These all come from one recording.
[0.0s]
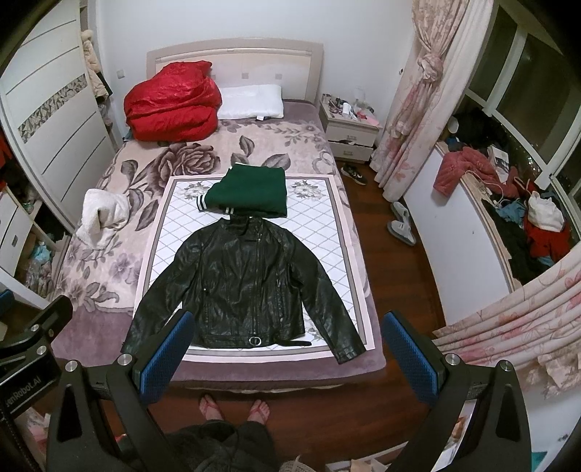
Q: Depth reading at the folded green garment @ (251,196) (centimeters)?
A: around 96.0 cm
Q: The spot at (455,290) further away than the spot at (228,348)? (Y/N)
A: Y
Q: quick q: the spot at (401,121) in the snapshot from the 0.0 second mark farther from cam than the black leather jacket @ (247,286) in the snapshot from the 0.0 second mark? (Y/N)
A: Y
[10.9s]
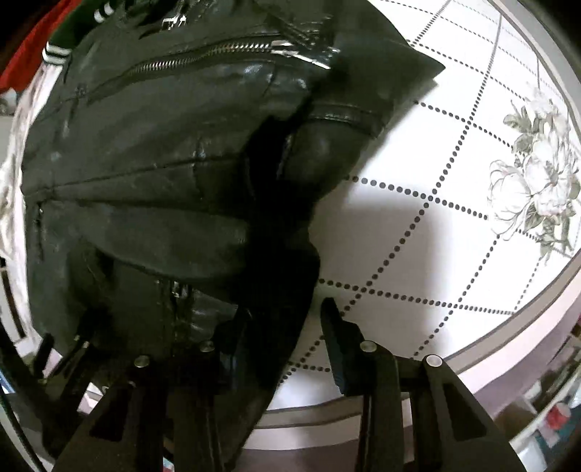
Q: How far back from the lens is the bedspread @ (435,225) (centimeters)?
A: around 8.4 cm
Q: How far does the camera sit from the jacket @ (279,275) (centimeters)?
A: around 8.6 cm
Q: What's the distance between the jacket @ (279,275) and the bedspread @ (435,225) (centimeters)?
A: around 7.2 cm
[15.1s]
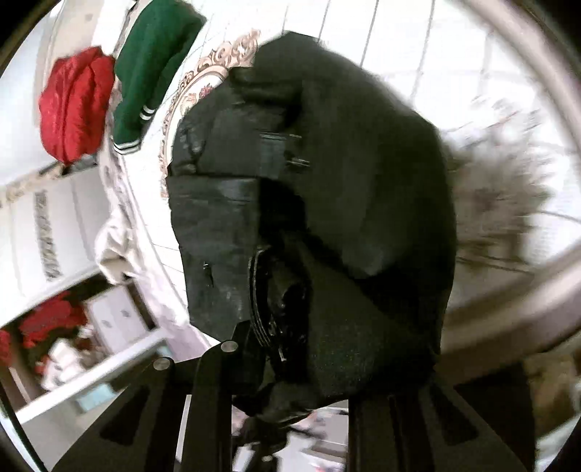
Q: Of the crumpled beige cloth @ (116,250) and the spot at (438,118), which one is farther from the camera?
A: the crumpled beige cloth @ (116,250)
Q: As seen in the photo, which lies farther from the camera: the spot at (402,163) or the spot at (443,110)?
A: the spot at (443,110)
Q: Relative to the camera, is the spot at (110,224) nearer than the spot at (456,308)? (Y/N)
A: N
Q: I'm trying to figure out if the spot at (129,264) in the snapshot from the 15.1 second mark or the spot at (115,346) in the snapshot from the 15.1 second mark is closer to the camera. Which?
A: the spot at (129,264) in the snapshot from the 15.1 second mark
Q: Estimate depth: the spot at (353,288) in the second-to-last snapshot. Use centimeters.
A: around 10.1 cm
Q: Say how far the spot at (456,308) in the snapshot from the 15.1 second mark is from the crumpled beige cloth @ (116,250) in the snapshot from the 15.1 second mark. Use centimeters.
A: around 107.2 cm
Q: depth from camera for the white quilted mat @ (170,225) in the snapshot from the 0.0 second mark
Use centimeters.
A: around 89.7 cm
